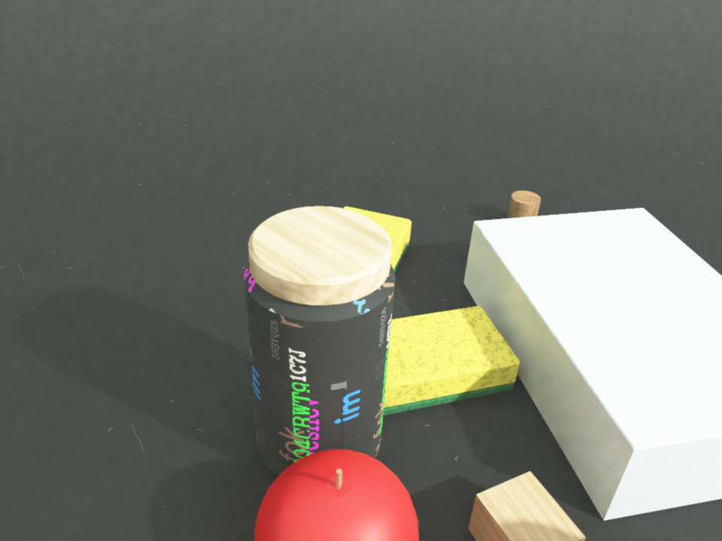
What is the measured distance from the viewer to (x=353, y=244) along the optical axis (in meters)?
0.302

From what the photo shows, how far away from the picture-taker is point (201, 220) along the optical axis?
59.1 cm

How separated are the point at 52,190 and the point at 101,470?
36.0 centimetres

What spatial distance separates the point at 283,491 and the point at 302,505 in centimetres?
1.3

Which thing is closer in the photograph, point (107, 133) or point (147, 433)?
point (147, 433)

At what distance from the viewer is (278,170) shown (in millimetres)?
682

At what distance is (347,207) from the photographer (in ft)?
1.859

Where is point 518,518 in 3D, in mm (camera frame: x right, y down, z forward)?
(77, 122, 315)

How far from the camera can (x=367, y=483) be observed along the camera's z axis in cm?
28.3

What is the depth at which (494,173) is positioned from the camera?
27.49 inches

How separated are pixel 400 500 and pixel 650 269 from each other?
266 millimetres

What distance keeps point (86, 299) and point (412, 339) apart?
253 millimetres

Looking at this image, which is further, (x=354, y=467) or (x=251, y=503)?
(x=251, y=503)

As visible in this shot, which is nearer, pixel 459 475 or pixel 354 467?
pixel 354 467

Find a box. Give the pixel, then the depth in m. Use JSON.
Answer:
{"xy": [612, 349], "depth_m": 0.376}

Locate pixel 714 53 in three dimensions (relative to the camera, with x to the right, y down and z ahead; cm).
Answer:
(62.2, -38.1, 112.7)

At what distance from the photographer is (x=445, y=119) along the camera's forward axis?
819mm

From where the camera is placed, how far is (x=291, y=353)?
299 mm
